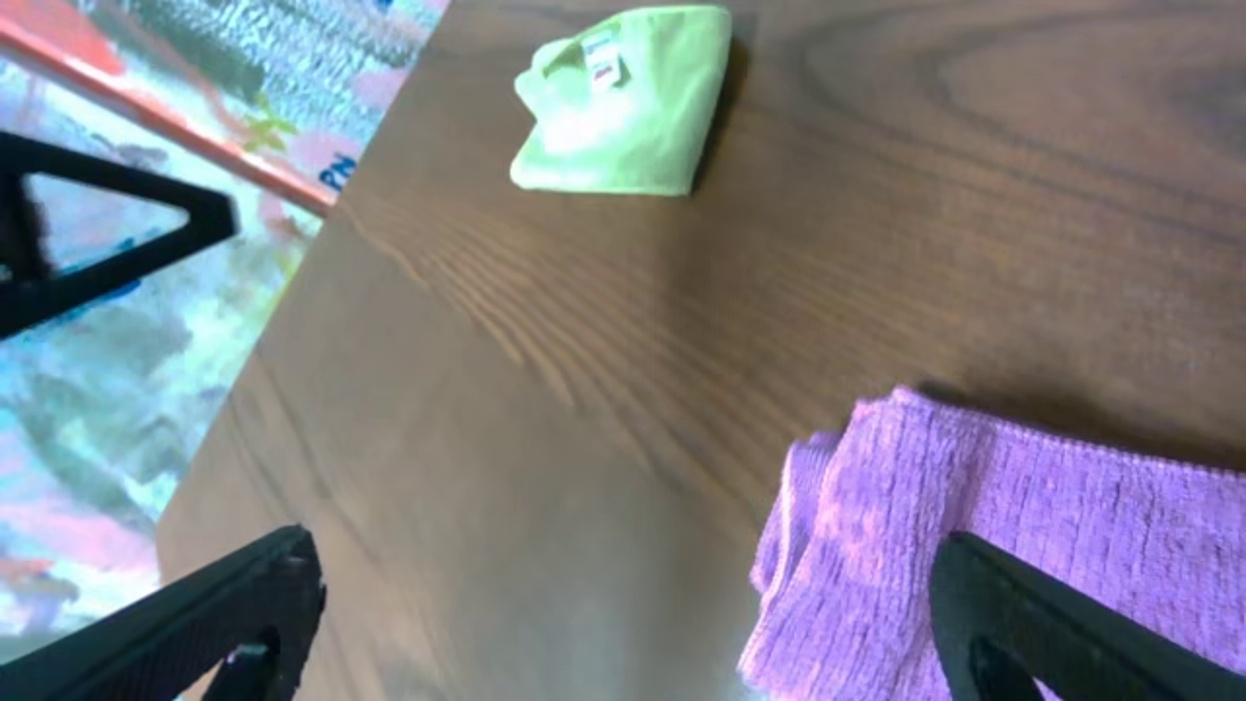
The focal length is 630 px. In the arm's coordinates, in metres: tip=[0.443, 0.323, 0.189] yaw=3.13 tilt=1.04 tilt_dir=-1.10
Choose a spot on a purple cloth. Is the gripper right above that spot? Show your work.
Purple cloth: at (1118, 518)
Where the gripper would land: (905, 613)
Offset right in the picture ~ 0.061 m
Offset up in the picture ~ 0.025 m
Picture right, in the arm's axes = (cos(yaw), sin(yaw)) = (cos(3.13), sin(3.13)) = (-1.000, 0.012)
Picture up, in the arm's axes = (-sin(yaw), cos(yaw)) = (-0.012, -1.000)
Move = offset right * picture right + offset up * picture up = 0.061 * (-1.000, 0.012) + 0.025 * (-0.012, -1.000) = (-0.061, -0.024) m
Goal = tip + move = (0.443, 0.323) + (-0.061, -0.024) = (0.382, 0.299) m
Distance to move = sqrt((-0.061)**2 + (-0.024)**2) = 0.066 m
Lined up (within 0.02 m)? 0.066 >= 0.02, so no
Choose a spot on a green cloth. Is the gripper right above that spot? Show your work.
Green cloth: at (616, 143)
Where the gripper would land: (905, 613)
Offset right in the picture ~ -0.139 m
Offset up in the picture ~ 0.289 m
Picture right, in the arm's axes = (cos(yaw), sin(yaw)) = (cos(3.13), sin(3.13)) = (-1.000, 0.012)
Picture up, in the arm's axes = (-sin(yaw), cos(yaw)) = (-0.012, -1.000)
Move = offset right * picture right + offset up * picture up = -0.139 * (-1.000, 0.012) + 0.289 * (-0.012, -1.000) = (0.136, -0.291) m
Goal = tip + move = (0.443, 0.323) + (0.136, -0.291) = (0.579, 0.032) m
Distance to move = sqrt(0.136**2 + (-0.291)**2) = 0.321 m
Lined up (within 0.02 m)? 0.321 >= 0.02, so no
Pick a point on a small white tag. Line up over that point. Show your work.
Small white tag: at (598, 45)
Where the gripper would land: (905, 613)
Offset right in the picture ~ -0.131 m
Offset up in the picture ~ 0.349 m
Picture right, in the arm's axes = (cos(yaw), sin(yaw)) = (cos(3.13), sin(3.13)) = (-1.000, 0.012)
Picture up, in the arm's axes = (-sin(yaw), cos(yaw)) = (-0.012, -1.000)
Move = offset right * picture right + offset up * picture up = -0.131 * (-1.000, 0.012) + 0.349 * (-0.012, -1.000) = (0.127, -0.351) m
Goal = tip + move = (0.443, 0.323) + (0.127, -0.351) = (0.570, -0.028) m
Distance to move = sqrt(0.127**2 + (-0.351)**2) = 0.373 m
Lined up to begin with (within 0.02 m)? 0.373 >= 0.02, so no
